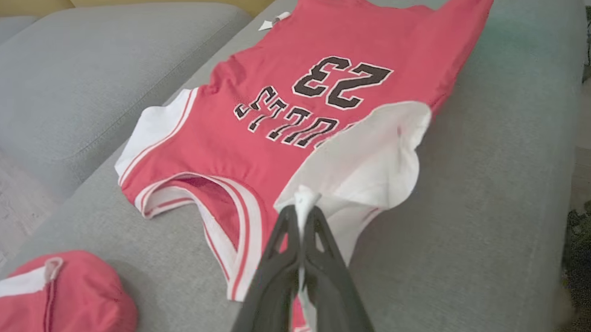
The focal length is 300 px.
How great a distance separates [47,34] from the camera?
0.917m

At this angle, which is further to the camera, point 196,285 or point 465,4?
point 465,4

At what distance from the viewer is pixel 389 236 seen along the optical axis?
22.3 cm

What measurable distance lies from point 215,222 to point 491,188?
0.231m

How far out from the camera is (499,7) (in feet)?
1.289

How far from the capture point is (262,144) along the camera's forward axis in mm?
290

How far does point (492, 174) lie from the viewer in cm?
24.5

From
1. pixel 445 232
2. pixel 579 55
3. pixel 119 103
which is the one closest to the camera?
pixel 445 232

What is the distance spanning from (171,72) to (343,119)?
0.442 m

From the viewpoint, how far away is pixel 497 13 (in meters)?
0.385

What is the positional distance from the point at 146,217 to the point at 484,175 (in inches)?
12.21

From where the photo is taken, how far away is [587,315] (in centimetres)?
34.7

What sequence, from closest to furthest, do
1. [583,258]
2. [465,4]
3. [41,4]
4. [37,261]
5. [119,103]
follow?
1. [37,261]
2. [465,4]
3. [583,258]
4. [119,103]
5. [41,4]

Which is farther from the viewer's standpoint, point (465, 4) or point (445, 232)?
point (465, 4)

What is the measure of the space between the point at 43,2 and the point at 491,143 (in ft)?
6.068

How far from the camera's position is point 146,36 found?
2.204 ft

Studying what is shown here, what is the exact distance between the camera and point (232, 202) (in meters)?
0.257

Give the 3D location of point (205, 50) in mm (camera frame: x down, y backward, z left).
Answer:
(-244, -645, 189)

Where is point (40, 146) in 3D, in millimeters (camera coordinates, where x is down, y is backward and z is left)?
(-36, -540, 470)

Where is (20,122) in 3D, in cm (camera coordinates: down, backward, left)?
(-9.2, -60.9, 57.0)

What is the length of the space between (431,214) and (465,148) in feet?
0.255

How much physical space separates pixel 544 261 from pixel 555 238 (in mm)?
26

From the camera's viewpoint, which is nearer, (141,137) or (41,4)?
(141,137)
